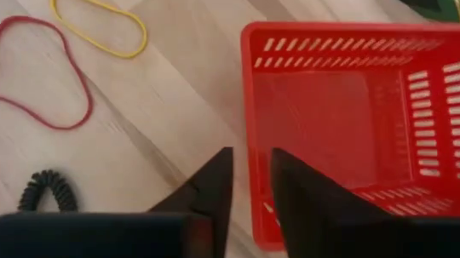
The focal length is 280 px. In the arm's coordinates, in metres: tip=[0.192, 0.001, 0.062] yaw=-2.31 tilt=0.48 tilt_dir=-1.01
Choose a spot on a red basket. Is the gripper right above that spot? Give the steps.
Red basket: pixel (344, 31)
Spot straight below the gripper: (230, 151)
Offset right in the image ≈ 0.056 m
Offset up in the image ≈ 0.066 m
Image right, in the arm's axes = (cos(yaw), sin(yaw)) = (cos(-2.31), sin(-2.31)) = (-0.674, -0.739)
Image up, in the arm's axes = (-sin(yaw), cos(yaw)) = (0.739, -0.674)
Move = offset right × image right + offset up × image up = 0.056 × (-0.674, -0.739) + 0.066 × (0.739, -0.674) = (0.011, -0.086) m
Goal = tip + move = (0.192, 0.001) + (0.011, -0.086) = (0.203, -0.085) m
Length of the move = √(0.011² + (-0.086)²) = 0.087 m
Lined up (within 0.02 m)? 0.087 ≥ 0.02, so no
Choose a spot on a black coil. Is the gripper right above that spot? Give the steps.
Black coil: pixel (45, 190)
Spot straight below the gripper: (230, 151)
Offset right in the image ≈ -0.113 m
Offset up in the image ≈ -0.023 m
Image right, in the arm's axes = (cos(yaw), sin(yaw)) = (cos(-2.31), sin(-2.31)) = (-0.674, -0.739)
Image up, in the arm's axes = (-sin(yaw), cos(yaw)) = (0.739, -0.674)
Move = offset right × image right + offset up × image up = -0.113 × (-0.674, -0.739) + (-0.023) × (0.739, -0.674) = (0.059, 0.099) m
Goal = tip + move = (0.192, 0.001) + (0.059, 0.099) = (0.251, 0.100) m
Length of the move = √(0.059² + 0.099²) = 0.115 m
Lined up (within 0.02 m)? 0.115 ≥ 0.02, so no
